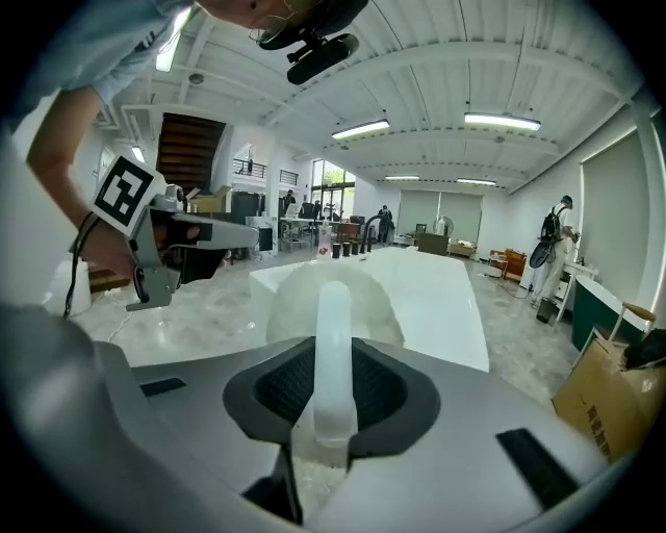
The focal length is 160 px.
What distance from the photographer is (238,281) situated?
1.825 meters

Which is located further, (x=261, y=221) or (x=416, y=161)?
(x=416, y=161)

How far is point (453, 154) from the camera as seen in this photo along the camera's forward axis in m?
3.017

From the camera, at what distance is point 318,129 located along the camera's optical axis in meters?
3.012

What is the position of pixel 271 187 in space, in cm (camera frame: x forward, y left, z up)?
(319.2, 141.7, 167.7)

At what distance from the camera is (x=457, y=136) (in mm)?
2097

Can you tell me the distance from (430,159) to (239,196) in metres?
5.093

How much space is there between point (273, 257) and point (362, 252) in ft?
8.114

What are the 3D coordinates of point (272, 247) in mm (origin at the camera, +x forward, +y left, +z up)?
(3064, 1266, 323)

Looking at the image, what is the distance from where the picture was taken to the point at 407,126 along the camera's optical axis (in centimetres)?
245.7

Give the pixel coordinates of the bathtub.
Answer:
(442, 302)

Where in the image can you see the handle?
[333, 344]

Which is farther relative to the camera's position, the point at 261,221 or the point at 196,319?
the point at 261,221

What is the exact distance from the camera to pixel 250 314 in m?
1.202

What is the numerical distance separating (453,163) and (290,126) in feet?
14.789

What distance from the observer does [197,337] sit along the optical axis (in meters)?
0.821

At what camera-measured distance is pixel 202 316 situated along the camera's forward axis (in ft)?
3.433

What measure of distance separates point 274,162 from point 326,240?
11.012 feet
